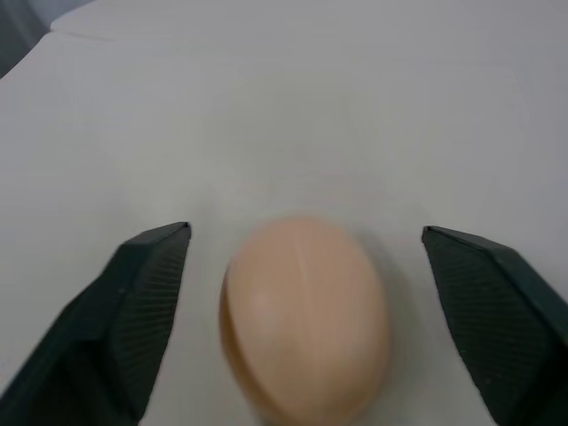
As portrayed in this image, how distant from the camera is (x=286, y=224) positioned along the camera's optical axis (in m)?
0.096

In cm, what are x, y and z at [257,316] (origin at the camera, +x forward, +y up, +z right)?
(8.1, -2.4, -0.6)

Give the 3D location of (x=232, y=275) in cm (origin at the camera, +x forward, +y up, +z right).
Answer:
(9.0, -1.6, -1.3)

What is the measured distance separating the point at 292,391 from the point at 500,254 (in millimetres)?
53

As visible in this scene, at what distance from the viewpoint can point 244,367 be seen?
7.9 cm

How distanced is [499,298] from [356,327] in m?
0.030

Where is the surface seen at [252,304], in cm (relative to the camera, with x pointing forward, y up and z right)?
(8.2, -2.1, -0.7)

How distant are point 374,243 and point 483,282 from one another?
0.049 metres

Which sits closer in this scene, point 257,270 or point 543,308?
point 543,308

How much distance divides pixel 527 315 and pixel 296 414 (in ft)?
0.166

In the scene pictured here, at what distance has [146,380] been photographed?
0.222 ft

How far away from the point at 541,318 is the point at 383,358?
3.8 cm

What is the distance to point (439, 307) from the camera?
9.8 centimetres

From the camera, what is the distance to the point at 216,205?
141 mm

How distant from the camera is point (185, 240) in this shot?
0.318ft

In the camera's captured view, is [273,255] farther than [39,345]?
Yes

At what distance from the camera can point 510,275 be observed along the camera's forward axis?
66 mm

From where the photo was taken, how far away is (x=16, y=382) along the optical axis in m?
0.054

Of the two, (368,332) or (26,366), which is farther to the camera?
(368,332)

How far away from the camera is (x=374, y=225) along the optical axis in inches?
5.01
